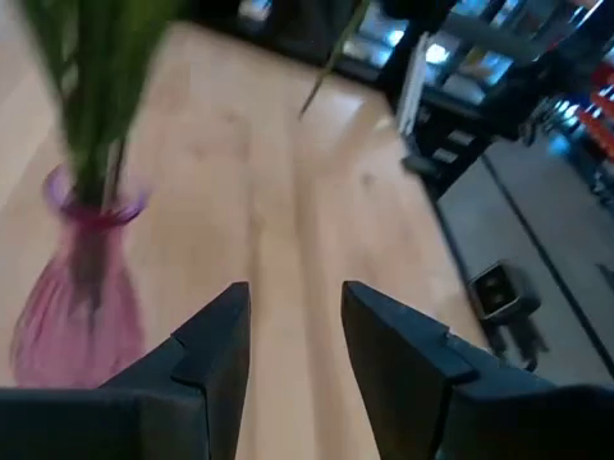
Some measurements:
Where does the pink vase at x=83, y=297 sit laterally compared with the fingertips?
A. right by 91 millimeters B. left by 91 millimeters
B
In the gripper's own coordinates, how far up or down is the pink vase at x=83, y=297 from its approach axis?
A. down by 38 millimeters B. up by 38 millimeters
A
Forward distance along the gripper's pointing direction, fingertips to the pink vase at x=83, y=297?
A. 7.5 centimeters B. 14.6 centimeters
A
